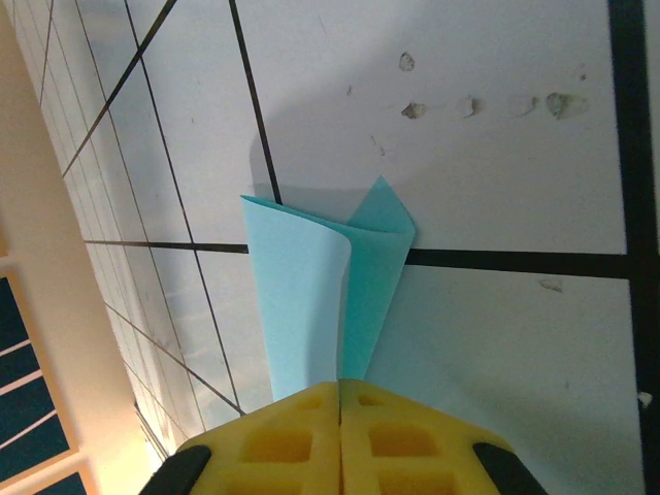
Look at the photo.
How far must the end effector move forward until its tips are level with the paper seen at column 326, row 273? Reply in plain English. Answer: The fingertips would come level with the paper seen at column 326, row 273 after a forward move of 1.4 inches.
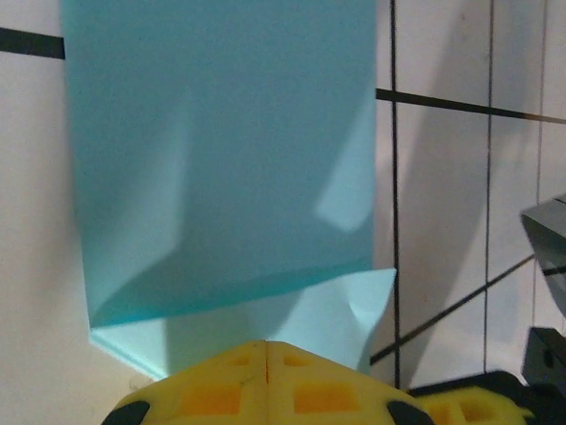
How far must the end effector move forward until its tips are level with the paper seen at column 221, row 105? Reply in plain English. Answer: The fingertips would come level with the paper seen at column 221, row 105 after a forward move of 1.1 inches.
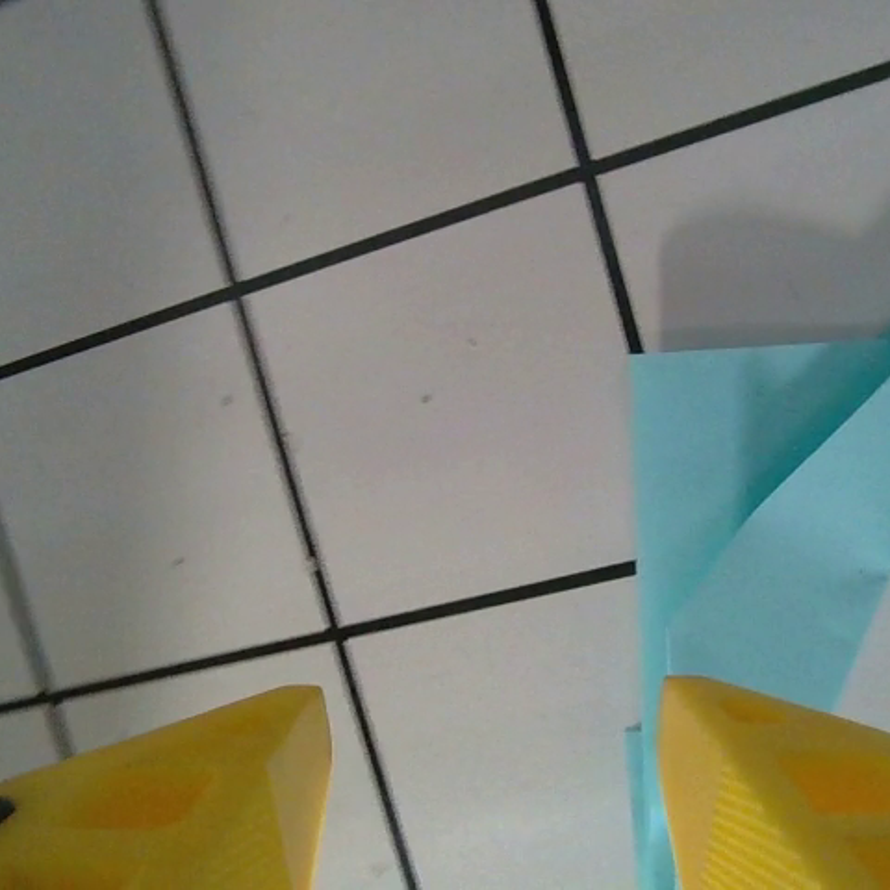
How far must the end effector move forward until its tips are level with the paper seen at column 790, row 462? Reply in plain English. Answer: The fingertips would come level with the paper seen at column 790, row 462 after a forward move of 3.6 inches.
